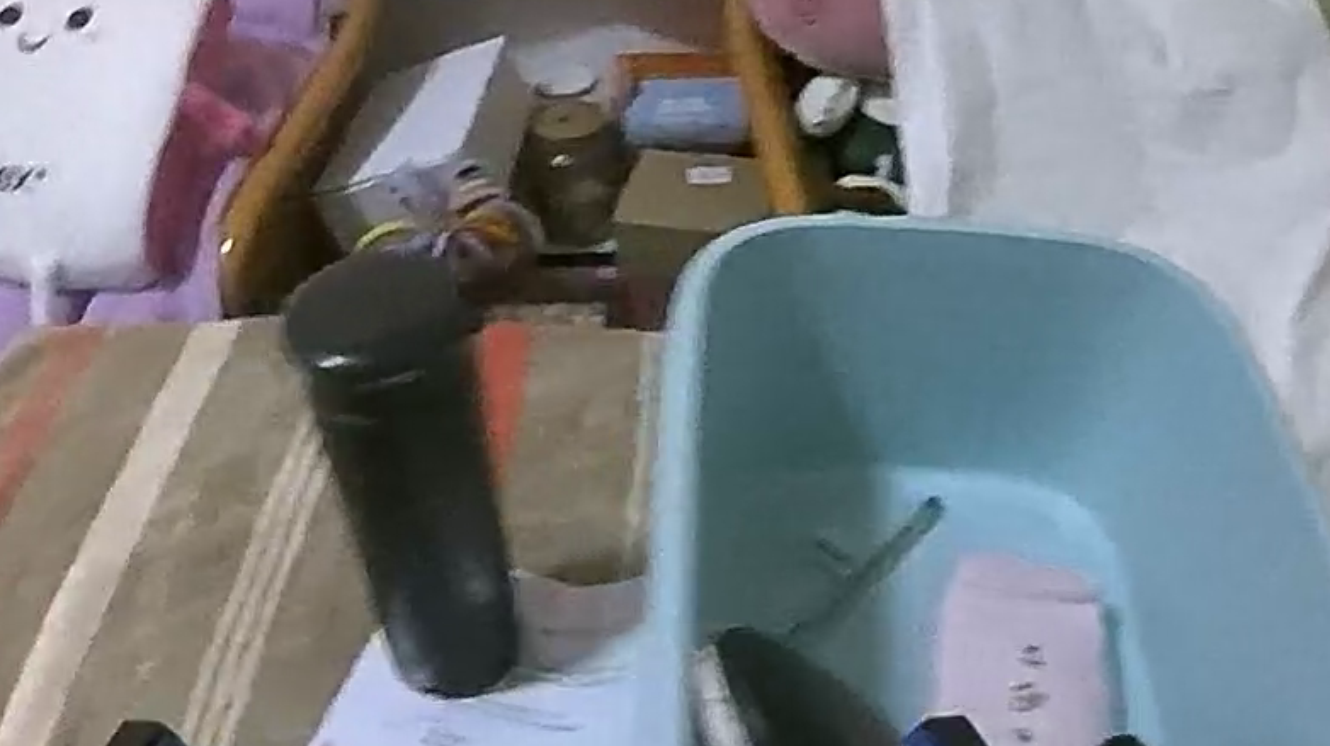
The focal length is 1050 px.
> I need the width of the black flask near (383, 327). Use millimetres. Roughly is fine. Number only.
57
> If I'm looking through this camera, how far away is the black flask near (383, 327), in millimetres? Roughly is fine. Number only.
342
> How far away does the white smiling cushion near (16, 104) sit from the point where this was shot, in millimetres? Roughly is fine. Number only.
806
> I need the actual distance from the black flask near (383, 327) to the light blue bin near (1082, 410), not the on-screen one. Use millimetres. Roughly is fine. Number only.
351
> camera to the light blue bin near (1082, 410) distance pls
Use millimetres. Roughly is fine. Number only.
479
